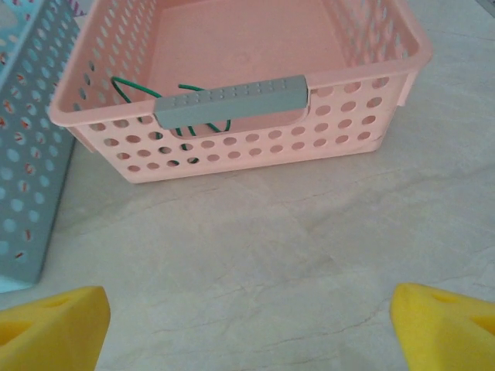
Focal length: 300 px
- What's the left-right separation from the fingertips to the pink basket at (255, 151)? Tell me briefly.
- Should be 6 mm right.
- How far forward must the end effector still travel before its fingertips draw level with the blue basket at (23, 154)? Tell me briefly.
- I'd say 127 mm.
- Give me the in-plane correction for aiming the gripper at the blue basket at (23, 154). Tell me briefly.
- That's 154 mm left and 1 mm up.
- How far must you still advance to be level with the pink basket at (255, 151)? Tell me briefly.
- Approx. 130 mm.
